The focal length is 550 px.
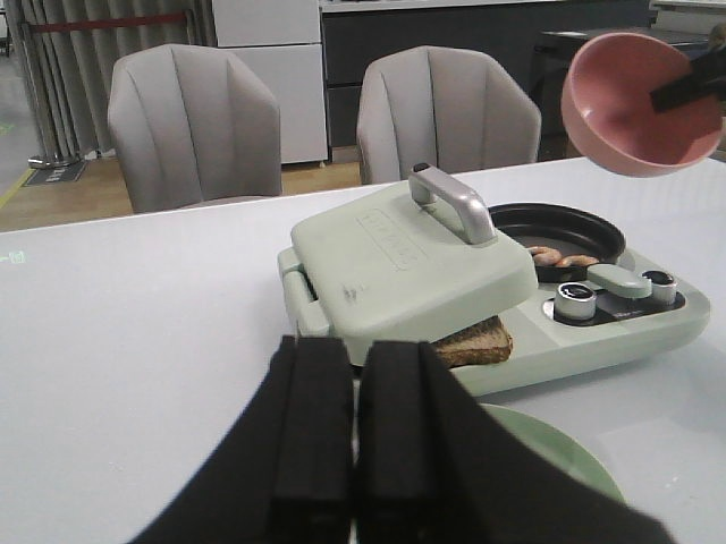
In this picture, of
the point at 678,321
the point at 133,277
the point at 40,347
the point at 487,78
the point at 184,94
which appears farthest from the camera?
the point at 184,94

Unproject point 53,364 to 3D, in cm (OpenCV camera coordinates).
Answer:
(-30.2, 11.5, 54.7)

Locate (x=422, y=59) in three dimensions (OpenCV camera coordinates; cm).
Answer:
(15.5, -49.6, 147.9)

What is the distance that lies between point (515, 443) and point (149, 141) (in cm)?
170.5

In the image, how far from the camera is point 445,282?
1.391ft

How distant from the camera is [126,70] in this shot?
5.208 ft

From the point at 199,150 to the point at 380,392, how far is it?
176.0 cm

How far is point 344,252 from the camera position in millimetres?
516

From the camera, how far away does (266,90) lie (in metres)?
1.707

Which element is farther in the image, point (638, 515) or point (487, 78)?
point (487, 78)

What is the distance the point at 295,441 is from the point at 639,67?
514 millimetres

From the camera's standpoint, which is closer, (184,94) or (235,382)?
(235,382)

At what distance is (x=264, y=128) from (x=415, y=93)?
1.642 ft

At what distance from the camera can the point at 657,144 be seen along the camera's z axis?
479 mm

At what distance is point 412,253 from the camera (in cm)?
47.5

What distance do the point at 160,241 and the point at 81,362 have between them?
276 millimetres

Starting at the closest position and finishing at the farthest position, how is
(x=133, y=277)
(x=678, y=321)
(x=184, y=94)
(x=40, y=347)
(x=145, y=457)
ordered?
1. (x=145, y=457)
2. (x=678, y=321)
3. (x=40, y=347)
4. (x=133, y=277)
5. (x=184, y=94)

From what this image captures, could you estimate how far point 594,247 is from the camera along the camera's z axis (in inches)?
24.13

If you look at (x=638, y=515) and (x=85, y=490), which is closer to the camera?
(x=638, y=515)

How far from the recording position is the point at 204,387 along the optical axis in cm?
51.0

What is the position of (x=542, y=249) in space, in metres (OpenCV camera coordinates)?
(0.192, 0.003, 0.599)

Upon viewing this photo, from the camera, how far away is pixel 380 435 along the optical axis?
0.086 metres
